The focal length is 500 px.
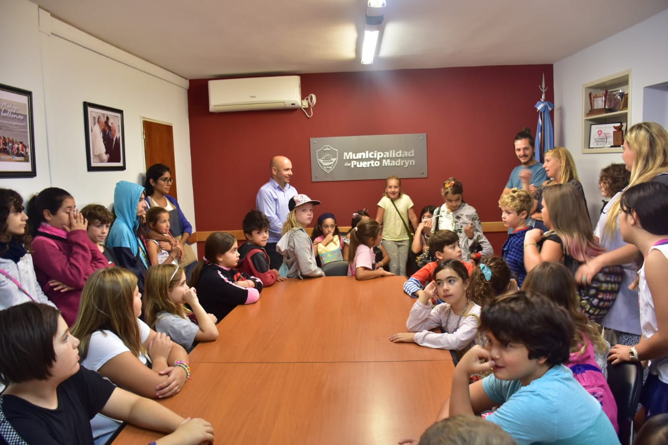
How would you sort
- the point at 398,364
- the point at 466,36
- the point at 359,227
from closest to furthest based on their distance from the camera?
the point at 398,364
the point at 359,227
the point at 466,36

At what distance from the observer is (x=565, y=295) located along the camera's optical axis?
185 cm

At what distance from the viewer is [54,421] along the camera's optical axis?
1.39 meters

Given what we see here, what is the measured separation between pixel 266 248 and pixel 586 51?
3.82m

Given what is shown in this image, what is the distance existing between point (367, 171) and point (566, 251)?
3907 mm

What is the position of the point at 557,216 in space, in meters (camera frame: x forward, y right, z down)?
(2.50, 1.12, -0.03)

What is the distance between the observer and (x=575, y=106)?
5418mm

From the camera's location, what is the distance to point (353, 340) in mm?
2457

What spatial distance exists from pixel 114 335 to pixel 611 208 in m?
2.41

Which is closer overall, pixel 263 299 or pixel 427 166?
pixel 263 299

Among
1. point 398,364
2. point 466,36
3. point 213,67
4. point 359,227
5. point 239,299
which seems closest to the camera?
point 398,364

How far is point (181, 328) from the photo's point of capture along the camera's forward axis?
2432mm

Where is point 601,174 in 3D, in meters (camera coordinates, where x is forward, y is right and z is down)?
(4.32, 2.32, -0.42)

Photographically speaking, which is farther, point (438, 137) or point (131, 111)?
point (438, 137)

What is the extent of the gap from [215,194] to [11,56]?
11.1 ft

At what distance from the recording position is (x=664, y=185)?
1.86 meters

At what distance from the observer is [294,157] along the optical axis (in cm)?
623

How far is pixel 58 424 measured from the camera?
140 centimetres

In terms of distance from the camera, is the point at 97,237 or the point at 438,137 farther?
the point at 438,137

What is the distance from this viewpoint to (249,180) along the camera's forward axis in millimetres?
6266

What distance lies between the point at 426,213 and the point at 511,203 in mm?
2188

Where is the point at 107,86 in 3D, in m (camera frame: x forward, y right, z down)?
(4.29, -1.95, -1.17)

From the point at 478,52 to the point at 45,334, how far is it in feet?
16.2
